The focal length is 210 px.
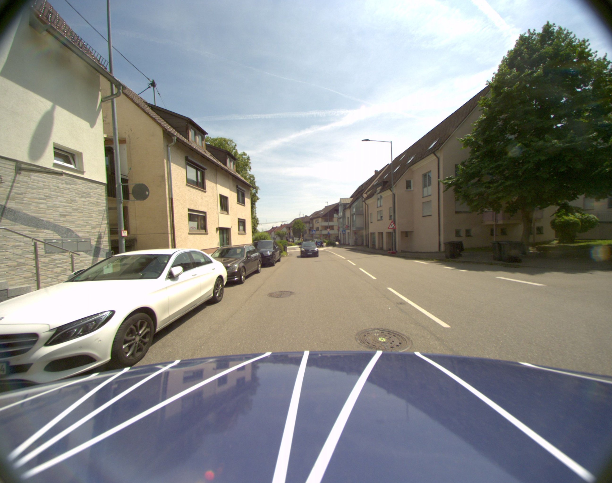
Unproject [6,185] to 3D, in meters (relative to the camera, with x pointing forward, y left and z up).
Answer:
(4.72, 6.62, 1.29)

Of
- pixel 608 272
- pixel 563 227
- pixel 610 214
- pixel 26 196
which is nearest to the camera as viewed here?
pixel 26 196

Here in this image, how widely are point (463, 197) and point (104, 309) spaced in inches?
709

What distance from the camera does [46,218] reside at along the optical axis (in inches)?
214

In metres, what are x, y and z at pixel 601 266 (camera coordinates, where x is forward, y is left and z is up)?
(9.06, -12.39, -0.94)

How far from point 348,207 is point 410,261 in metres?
30.0

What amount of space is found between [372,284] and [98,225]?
9334 millimetres

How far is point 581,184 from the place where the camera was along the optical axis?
10986mm

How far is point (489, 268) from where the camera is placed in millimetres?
10844

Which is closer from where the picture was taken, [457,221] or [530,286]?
[530,286]

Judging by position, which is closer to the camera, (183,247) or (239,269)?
(239,269)

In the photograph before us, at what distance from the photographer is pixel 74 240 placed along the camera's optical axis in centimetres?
606

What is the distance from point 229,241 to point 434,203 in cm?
1796

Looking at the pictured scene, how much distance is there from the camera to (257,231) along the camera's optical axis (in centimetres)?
3467

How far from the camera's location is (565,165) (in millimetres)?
10439

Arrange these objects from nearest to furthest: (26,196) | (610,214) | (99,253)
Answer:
(26,196)
(99,253)
(610,214)

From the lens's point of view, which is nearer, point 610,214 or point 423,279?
point 423,279

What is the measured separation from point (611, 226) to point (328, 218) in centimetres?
6085

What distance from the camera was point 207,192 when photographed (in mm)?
14017

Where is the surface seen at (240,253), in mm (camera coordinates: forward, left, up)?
(9654, 3007, -434)

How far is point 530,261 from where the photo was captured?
1093 cm

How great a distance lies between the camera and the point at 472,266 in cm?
1164

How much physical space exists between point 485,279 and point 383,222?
18.7 metres
